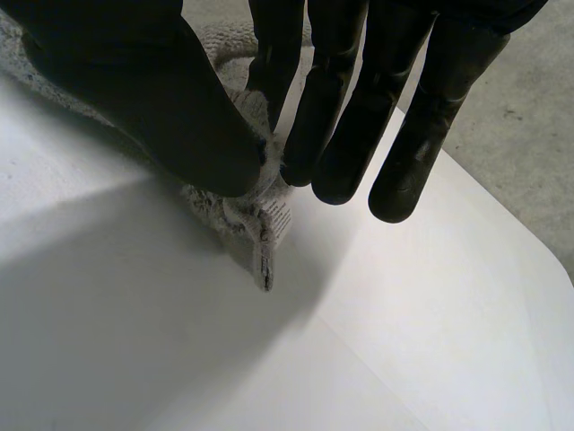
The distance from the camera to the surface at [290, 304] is 155 mm.
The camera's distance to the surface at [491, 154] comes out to 587 mm.
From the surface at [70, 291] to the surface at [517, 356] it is 287 mm.
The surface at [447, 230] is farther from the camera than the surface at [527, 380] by 89 mm.
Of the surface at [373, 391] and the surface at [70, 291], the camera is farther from the surface at [373, 391].
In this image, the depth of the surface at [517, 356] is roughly 253 mm.
